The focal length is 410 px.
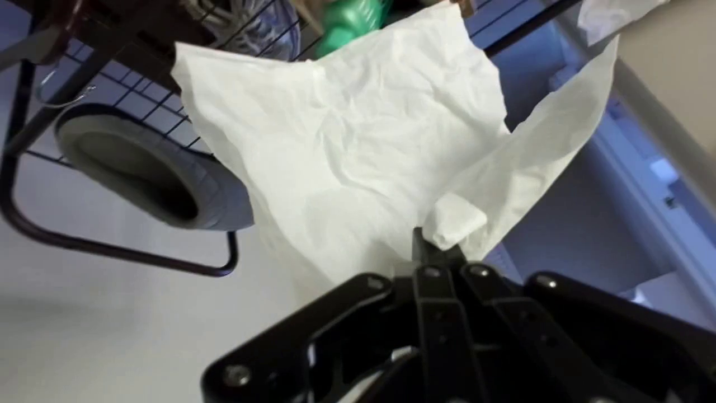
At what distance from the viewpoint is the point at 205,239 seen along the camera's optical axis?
100.4 centimetres

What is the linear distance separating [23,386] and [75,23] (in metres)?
0.515

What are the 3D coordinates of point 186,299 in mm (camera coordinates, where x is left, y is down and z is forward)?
(380, 207, 896)

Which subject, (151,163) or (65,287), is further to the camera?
(65,287)

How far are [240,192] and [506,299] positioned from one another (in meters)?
0.434

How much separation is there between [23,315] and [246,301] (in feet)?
1.539

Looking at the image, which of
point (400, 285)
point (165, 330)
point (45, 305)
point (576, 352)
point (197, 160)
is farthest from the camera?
point (165, 330)

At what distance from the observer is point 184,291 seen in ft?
2.958

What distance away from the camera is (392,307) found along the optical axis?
0.394 feet

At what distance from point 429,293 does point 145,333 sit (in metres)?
0.823

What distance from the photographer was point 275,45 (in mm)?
482

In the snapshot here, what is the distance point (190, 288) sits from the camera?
0.918m

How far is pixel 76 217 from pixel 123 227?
0.088m

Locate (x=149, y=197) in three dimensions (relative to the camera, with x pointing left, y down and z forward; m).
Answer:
(0.238, -0.008, 0.462)

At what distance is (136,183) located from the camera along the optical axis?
45.6 cm

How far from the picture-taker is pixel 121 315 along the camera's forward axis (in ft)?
2.499

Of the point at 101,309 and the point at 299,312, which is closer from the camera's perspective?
the point at 299,312

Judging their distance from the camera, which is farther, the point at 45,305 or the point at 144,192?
the point at 45,305

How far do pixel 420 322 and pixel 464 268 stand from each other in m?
0.039

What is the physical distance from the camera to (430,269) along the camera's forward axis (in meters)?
0.128

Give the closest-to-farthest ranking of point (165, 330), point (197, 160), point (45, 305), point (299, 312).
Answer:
point (299, 312), point (197, 160), point (45, 305), point (165, 330)

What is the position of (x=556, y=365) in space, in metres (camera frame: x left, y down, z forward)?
(-0.038, 0.031, 0.080)

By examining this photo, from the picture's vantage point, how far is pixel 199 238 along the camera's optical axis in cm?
99.3
